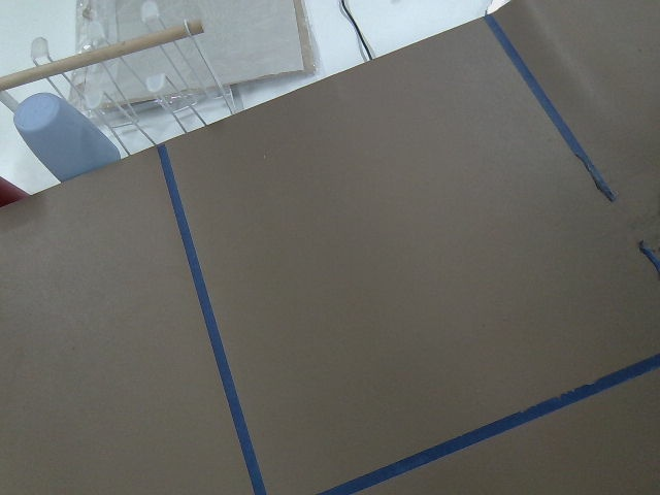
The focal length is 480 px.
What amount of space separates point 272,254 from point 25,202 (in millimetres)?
297

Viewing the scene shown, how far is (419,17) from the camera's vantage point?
2.168 ft

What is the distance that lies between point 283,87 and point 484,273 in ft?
1.244

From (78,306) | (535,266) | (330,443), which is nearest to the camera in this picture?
(330,443)

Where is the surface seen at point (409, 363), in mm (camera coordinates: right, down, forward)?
(72, 103, 436)

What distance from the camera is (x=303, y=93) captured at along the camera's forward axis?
0.543 meters

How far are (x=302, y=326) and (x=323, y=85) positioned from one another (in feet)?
0.900

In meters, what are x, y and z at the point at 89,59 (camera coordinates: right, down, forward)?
(-0.255, -0.202, 0.506)

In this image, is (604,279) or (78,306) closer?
(604,279)

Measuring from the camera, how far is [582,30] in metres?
0.527

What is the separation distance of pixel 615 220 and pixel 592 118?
11.3cm

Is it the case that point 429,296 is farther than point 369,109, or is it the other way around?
point 369,109

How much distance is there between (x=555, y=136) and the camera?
49.0 centimetres

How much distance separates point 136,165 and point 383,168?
0.903 feet

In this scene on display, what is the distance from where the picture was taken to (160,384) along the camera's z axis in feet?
1.497

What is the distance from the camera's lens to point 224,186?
1.698ft

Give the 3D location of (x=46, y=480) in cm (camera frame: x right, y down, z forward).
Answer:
(-26.2, 21.2, 44.0)

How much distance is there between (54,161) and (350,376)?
1.316ft

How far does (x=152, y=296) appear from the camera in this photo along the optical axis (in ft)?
1.595

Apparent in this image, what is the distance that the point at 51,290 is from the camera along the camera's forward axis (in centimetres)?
50.2

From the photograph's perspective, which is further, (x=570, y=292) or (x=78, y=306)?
(x=78, y=306)

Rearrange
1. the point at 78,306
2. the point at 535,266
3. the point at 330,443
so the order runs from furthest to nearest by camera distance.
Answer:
the point at 78,306 > the point at 535,266 > the point at 330,443

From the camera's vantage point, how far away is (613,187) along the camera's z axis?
46.5 cm
